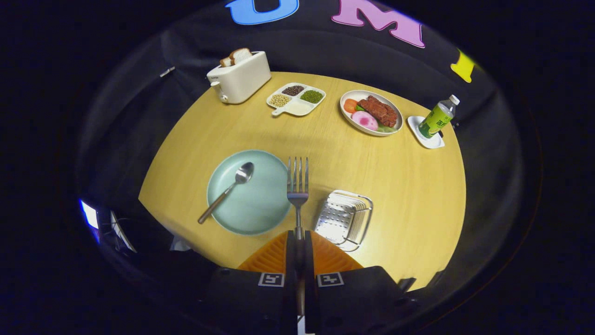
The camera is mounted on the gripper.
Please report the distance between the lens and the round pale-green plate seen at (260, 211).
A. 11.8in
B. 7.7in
A
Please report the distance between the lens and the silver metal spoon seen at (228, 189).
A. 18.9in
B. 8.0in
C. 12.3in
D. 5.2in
C
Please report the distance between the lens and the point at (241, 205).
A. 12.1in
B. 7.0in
A
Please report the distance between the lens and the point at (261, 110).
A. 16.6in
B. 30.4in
A
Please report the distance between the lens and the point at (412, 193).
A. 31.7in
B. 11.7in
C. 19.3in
B
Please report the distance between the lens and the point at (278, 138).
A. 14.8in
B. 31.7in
A
